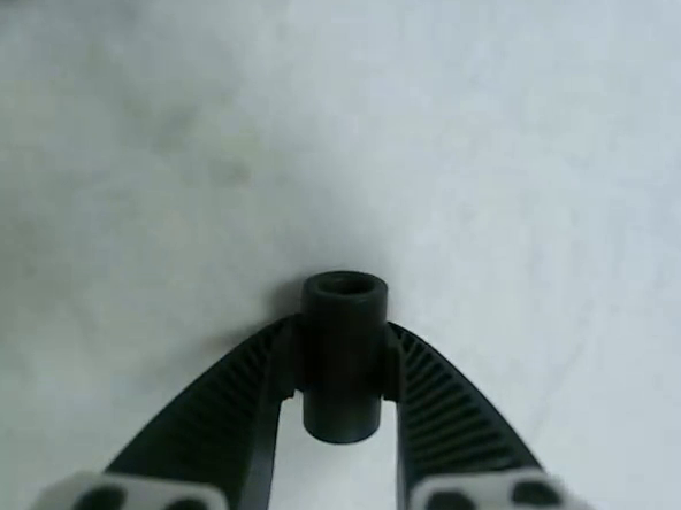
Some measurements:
Checking: how far is point column 129, row 488 from my camera right now? I need it in cm. Answer: about 7.6 centimetres
Estimate the real-world distance between point column 466, row 314 and point column 495, row 363. I need it in cm. Answer: about 1.6 centimetres
Point column 245, row 439 or point column 466, row 314: which one is nearer the camera? Answer: point column 245, row 439
I'm wondering how far point column 651, row 308 is from point column 151, row 101. I need it in cm. Answer: about 13.0 centimetres
Work out how far point column 269, row 366 is from the camera's viewpoint. I need it in cm. Answer: about 10.7 centimetres
